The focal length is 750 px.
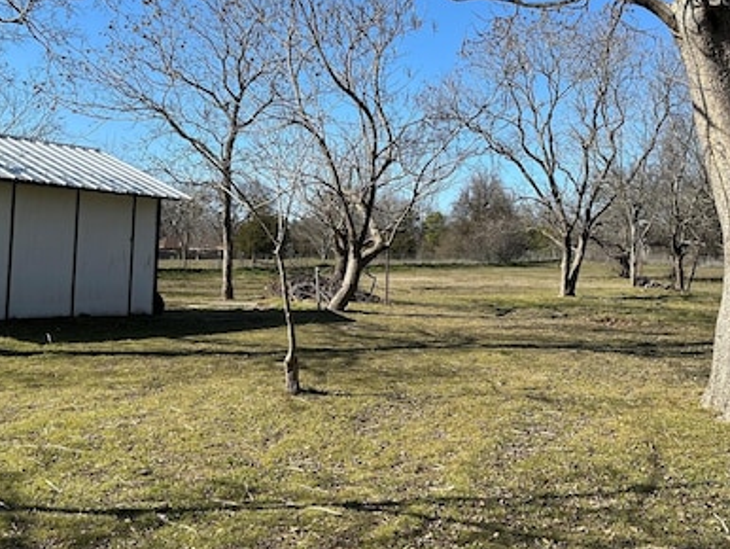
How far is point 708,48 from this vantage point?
204 inches

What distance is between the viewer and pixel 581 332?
43.7ft

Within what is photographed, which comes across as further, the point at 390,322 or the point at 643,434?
the point at 390,322

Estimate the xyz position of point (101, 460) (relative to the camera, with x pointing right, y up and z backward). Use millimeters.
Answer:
(-1562, -1103, -4631)

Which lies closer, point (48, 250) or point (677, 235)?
point (48, 250)

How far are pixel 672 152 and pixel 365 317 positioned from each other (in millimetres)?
16695

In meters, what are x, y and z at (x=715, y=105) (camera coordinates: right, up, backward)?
(2.55, 1.23, -5.26)

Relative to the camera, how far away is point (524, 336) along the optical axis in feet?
40.5

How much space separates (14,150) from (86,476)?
441 inches

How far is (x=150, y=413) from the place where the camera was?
5.97 meters

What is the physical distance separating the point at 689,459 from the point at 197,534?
2970 mm

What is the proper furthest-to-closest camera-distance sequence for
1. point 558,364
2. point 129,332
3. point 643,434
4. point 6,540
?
1. point 129,332
2. point 558,364
3. point 643,434
4. point 6,540

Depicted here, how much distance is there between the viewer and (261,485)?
4197mm

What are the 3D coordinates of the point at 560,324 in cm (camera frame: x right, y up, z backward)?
(391, -99, -1479)

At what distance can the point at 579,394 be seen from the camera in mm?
6905

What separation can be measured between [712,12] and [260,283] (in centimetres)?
2662

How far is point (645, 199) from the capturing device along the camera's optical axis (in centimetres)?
2790

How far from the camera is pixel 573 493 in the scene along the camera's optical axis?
404 cm

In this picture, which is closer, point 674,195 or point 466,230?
point 674,195

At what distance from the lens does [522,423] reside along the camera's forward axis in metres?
5.69

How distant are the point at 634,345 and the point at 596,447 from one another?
22.2 ft

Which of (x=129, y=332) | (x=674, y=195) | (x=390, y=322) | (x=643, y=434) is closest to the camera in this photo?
(x=643, y=434)

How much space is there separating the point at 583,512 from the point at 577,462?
89 centimetres
